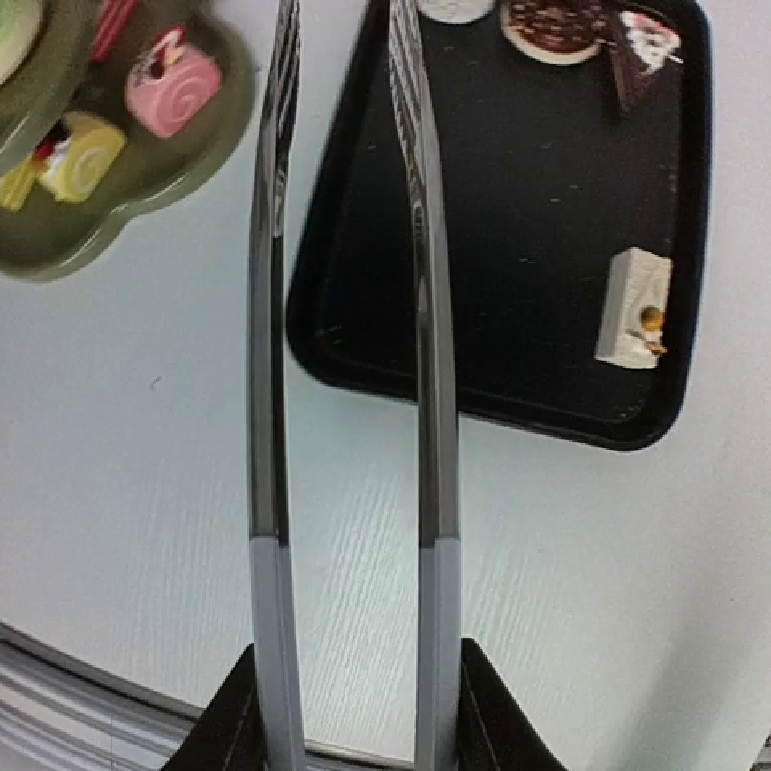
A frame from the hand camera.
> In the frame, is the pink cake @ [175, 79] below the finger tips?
No
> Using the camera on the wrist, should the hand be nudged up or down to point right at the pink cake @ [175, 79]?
Up
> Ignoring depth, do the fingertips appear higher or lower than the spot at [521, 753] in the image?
Higher
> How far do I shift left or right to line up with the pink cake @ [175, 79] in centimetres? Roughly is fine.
Left 11 cm
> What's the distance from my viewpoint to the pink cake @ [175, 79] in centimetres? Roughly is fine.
29 cm
